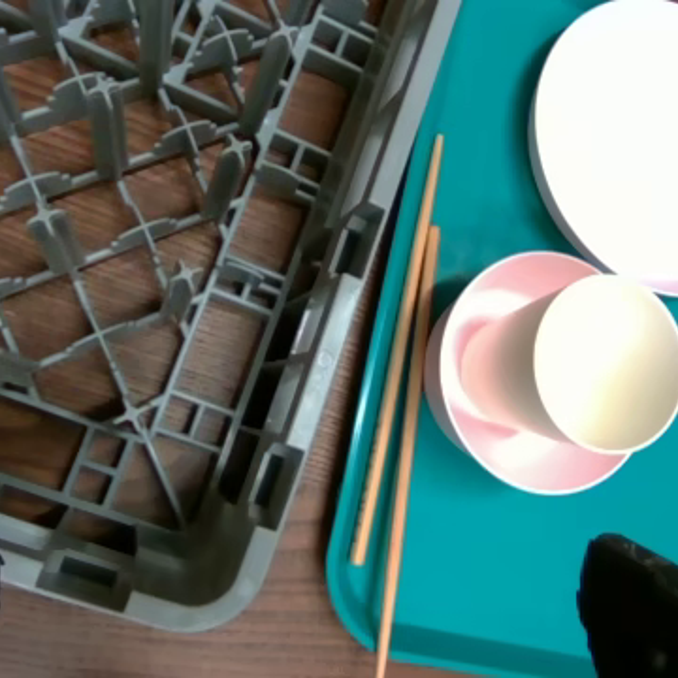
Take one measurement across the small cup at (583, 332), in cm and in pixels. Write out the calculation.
Physical span ≈ 7.3 cm
Edges: (554, 440), (600, 275)
Span in pixels = √((600 - 554)² + (440 - 275)²) = 171 px
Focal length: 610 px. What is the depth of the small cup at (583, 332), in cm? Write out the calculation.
Distance = focal length · physical span / span in pixels = 610 · 7.3 / 171 = 26.0 cm
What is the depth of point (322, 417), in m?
0.320
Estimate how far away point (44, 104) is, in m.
0.304
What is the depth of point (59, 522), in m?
0.275
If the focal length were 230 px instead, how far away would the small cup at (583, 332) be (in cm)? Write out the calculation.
Distance = focal length · physical span / span in pixels = 230 · 7.3 / 171 = 9.8 cm
